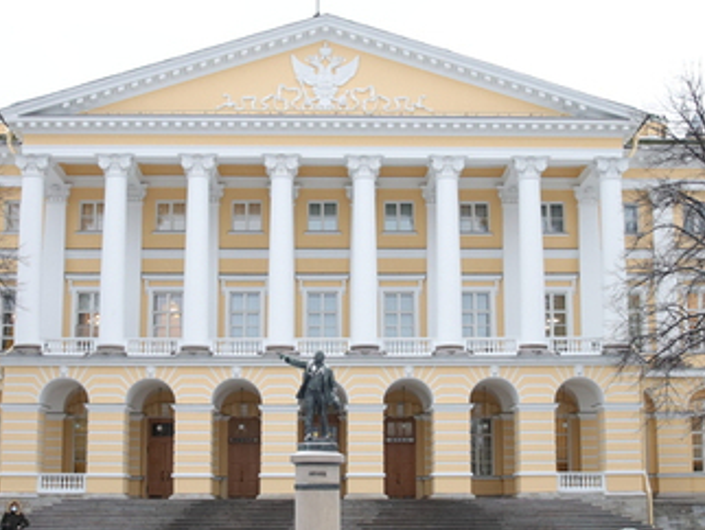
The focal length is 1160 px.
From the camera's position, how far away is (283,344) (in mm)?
41054

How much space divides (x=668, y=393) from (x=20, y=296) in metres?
24.4

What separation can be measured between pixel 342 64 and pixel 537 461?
53.3ft

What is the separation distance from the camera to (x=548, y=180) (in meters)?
46.8

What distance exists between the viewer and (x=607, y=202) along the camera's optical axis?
142ft

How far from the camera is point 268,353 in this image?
133 feet

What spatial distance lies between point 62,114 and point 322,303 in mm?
12244

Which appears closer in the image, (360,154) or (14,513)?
(14,513)

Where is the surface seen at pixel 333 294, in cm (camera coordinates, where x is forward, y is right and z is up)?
(4598, -74, -117)

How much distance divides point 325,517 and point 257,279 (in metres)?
21.8

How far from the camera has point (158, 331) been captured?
149 feet

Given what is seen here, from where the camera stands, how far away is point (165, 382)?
40.7 m

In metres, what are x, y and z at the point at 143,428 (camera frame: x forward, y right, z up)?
(44.37, -8.04, -6.27)

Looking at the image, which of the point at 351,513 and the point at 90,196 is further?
the point at 90,196

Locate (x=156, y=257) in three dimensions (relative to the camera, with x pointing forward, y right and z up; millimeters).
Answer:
(45711, -7733, 301)

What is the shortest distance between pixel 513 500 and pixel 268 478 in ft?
27.4

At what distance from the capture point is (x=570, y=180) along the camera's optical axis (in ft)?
154

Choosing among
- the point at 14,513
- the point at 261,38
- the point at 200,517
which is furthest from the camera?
the point at 261,38

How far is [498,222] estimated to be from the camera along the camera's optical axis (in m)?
46.8

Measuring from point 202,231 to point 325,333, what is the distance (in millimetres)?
6813

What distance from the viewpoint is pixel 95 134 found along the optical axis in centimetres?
4267

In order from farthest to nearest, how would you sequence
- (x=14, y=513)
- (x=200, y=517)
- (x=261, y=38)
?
(x=261, y=38) → (x=200, y=517) → (x=14, y=513)

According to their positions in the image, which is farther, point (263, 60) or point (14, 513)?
point (263, 60)
